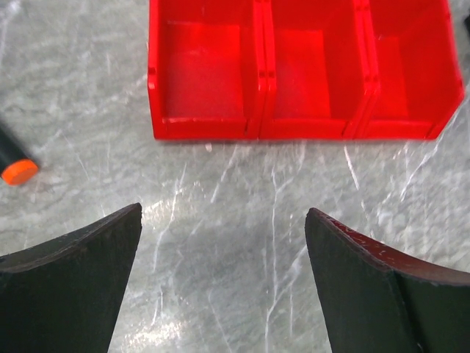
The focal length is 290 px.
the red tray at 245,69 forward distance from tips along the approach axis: 25.0 cm
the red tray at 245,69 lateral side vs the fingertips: right
